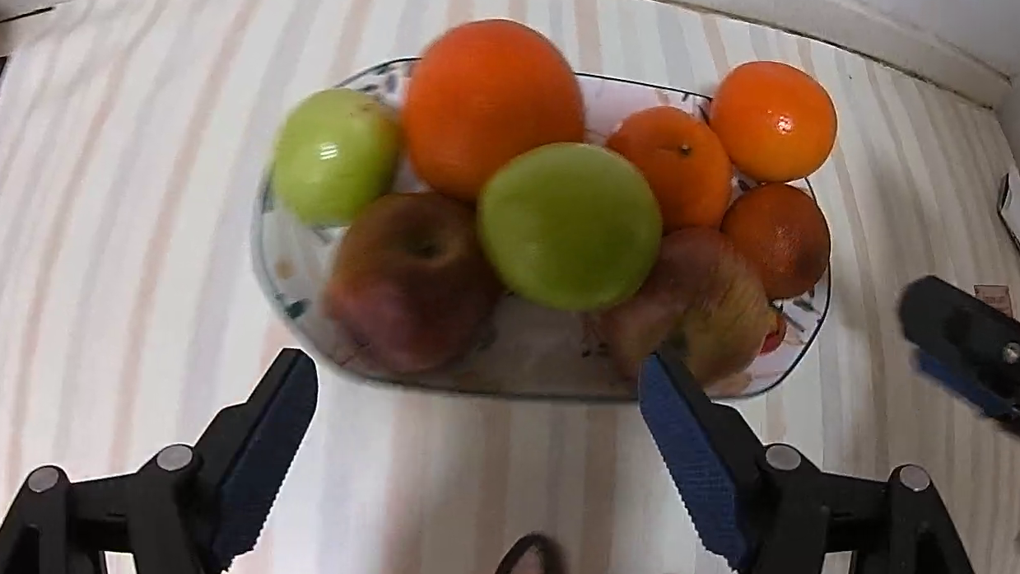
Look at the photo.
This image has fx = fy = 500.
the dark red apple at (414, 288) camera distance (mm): 157
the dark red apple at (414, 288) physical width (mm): 56
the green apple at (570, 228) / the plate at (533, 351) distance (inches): 3
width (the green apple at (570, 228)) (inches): 2
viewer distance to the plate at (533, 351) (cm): 21
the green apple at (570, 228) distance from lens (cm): 14
